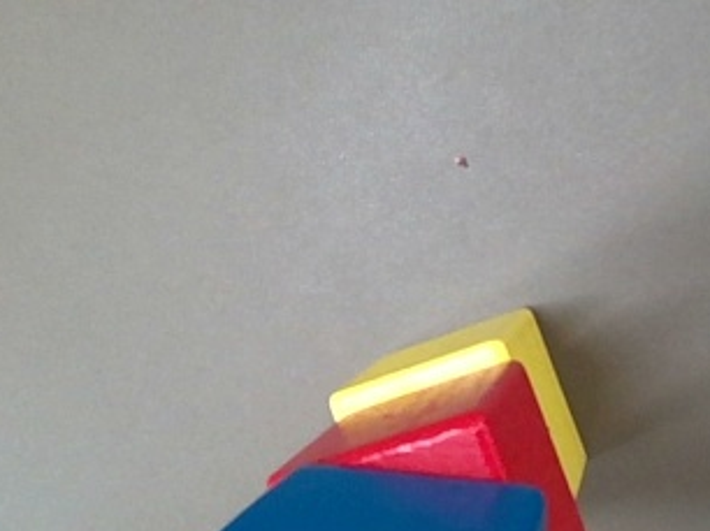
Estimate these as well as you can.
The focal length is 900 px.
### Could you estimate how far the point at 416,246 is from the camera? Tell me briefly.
Depth: 267 millimeters.

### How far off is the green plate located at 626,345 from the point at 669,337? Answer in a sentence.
No green plate in view, so I can't say.

